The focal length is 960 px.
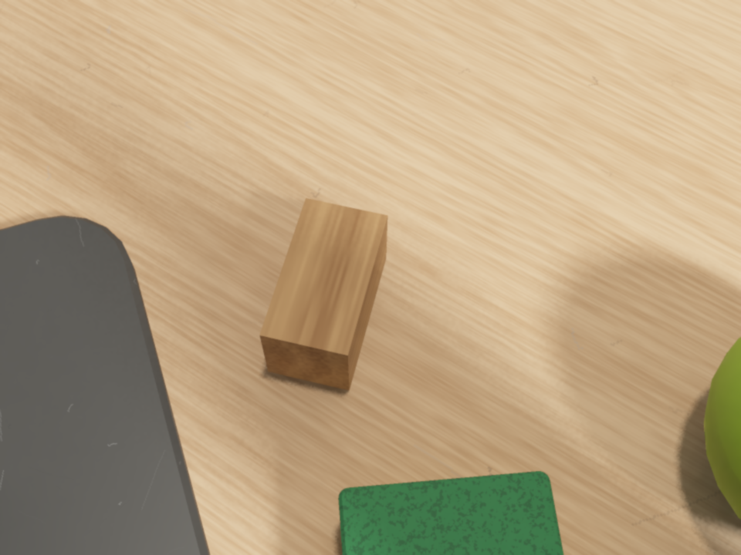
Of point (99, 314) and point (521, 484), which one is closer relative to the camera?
point (521, 484)

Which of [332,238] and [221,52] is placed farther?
[221,52]

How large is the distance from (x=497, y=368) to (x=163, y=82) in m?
0.163

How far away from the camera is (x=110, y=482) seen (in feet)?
0.885

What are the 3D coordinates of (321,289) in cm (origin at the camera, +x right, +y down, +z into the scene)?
(-1.4, 0.4, 28.1)

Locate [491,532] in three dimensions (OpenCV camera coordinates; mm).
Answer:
(31, 65, 245)

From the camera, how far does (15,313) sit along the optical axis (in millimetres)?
295

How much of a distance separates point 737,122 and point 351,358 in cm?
17.1

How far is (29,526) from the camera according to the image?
0.264 m

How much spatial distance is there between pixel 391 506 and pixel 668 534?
0.084 metres

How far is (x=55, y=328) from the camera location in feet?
0.961

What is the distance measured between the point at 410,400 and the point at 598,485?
0.061 metres

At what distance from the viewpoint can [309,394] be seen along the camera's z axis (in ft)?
0.963

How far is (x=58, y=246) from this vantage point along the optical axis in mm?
307

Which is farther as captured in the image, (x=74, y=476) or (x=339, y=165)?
(x=339, y=165)

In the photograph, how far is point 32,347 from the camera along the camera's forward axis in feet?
0.951

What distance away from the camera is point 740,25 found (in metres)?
0.367
